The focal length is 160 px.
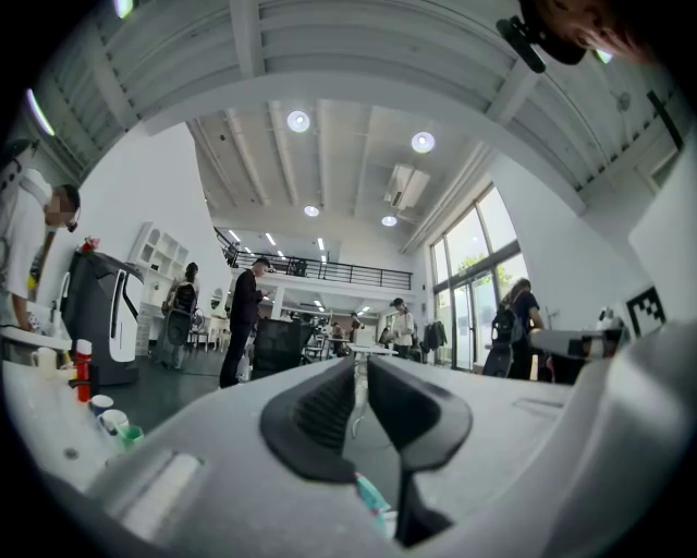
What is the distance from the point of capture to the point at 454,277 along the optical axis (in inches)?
168.46

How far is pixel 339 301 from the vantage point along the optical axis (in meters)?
6.956

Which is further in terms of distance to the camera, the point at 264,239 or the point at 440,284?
the point at 264,239

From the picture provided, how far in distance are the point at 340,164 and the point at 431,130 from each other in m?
2.829

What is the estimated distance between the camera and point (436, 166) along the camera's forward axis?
406.7 centimetres

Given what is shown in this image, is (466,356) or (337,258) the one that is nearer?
(466,356)

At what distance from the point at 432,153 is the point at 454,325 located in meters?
4.839

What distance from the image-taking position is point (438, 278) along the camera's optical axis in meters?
5.293

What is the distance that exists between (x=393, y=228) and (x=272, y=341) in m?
6.716

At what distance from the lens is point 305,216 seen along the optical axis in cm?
655.7

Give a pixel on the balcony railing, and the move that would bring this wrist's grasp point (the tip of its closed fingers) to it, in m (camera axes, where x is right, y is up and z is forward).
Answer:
(316, 270), offset (-1.504, 0.253, 6.109)

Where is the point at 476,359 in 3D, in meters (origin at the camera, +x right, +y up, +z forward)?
(2.779, -1.913, 3.035)

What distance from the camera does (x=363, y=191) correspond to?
546.5 cm

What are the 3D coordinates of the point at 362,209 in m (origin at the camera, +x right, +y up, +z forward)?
(0.275, 2.662, 6.328)

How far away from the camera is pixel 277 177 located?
502.9 centimetres

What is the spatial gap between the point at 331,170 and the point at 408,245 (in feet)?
13.026

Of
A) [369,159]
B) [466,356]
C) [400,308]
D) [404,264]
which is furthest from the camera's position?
[404,264]

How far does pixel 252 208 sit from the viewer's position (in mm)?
6236
